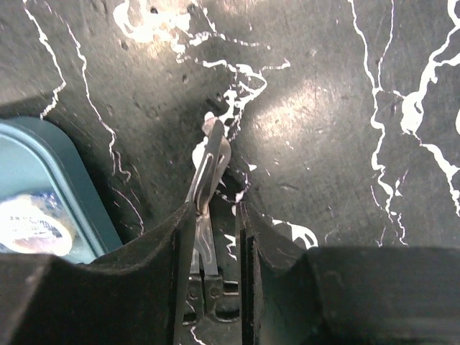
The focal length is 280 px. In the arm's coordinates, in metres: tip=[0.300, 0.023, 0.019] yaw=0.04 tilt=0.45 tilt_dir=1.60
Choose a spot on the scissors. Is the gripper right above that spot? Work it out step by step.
Scissors: pixel (208, 287)
Where the gripper would land: (215, 199)
Offset right in the image ≈ -0.005 m
Offset up in the image ≈ -0.064 m
Image right, in the arm's axes = (cos(yaw), sin(yaw)) = (cos(0.04), sin(0.04)) = (0.999, 0.040)
Image up, in the arm's axes = (-sin(yaw), cos(yaw)) = (-0.040, 0.999)
Move = offset right × image right + offset up × image up = -0.005 × (0.999, 0.040) + (-0.064) × (-0.040, 0.999) = (-0.002, -0.064) m
Target = tip + move = (0.300, 0.023) + (-0.002, -0.064) = (0.298, -0.041) m
Distance to move = √((-0.002)² + (-0.064)²) = 0.064 m
Lined up (within 0.02 m)? 0.064 ≥ 0.02, so no
